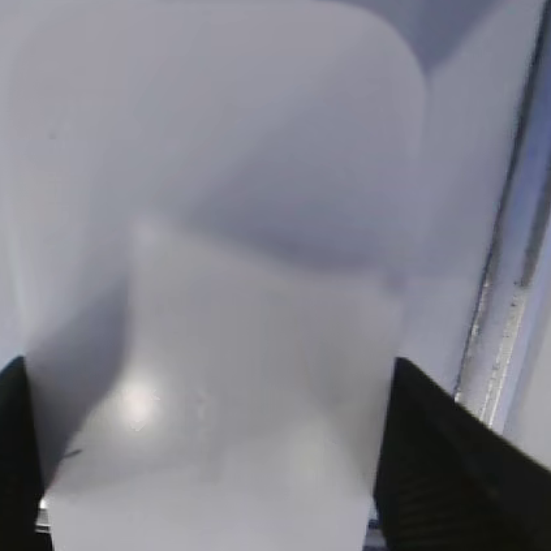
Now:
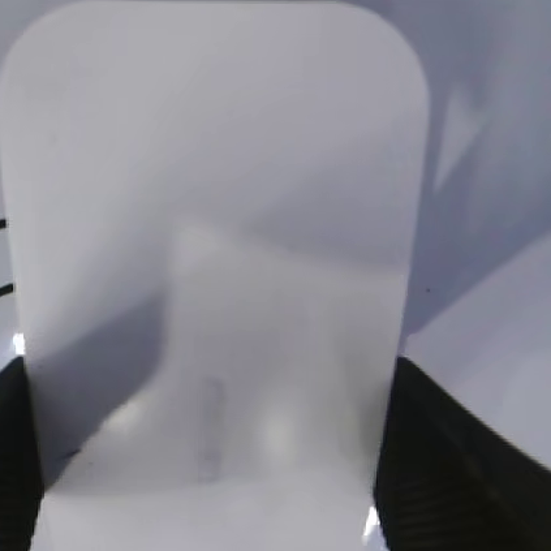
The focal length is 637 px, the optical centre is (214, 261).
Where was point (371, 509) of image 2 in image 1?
moved
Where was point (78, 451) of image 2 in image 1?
moved
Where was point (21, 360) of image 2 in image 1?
on the gripper
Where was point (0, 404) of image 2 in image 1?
on the gripper
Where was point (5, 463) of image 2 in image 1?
on the gripper
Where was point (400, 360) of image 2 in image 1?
on the gripper
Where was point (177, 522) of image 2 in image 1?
out of view
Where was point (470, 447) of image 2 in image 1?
on the gripper
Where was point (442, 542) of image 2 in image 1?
on the gripper
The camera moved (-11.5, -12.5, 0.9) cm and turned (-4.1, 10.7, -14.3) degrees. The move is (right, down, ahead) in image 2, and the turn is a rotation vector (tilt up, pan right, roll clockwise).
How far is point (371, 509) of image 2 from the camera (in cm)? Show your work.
Same point in image 1: it moved, so can't triangulate
Depth by eye ≈ 11.7 cm
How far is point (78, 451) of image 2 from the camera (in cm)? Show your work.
Same point in image 1: it moved, so can't triangulate
Depth by eye ≈ 11.1 cm
